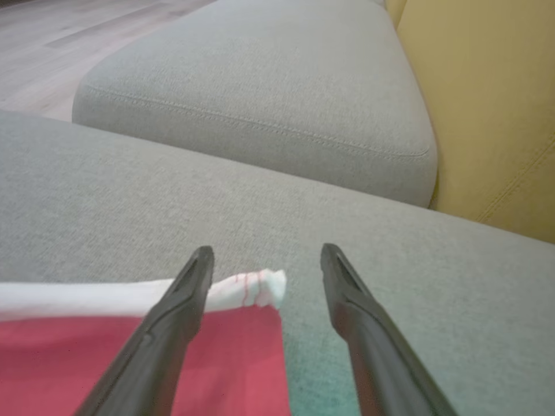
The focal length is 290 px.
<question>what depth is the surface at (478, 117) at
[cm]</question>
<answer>40.2 cm.</answer>
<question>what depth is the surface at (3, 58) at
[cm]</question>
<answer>129.2 cm.</answer>
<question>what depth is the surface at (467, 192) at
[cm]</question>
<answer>39.2 cm.</answer>
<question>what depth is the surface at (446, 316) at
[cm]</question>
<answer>15.5 cm.</answer>
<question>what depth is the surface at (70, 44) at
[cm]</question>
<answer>150.6 cm.</answer>
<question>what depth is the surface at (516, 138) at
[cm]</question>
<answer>33.1 cm.</answer>
